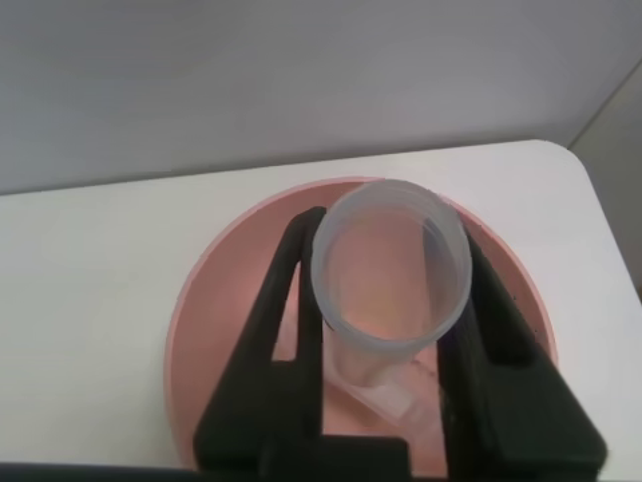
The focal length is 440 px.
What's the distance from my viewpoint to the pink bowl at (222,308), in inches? 7.6in
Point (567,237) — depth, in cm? 25.9cm
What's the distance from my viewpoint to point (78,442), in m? 0.220m
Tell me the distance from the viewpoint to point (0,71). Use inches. 7.7in
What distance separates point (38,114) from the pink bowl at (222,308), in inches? 5.4in
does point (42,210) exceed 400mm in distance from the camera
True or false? False
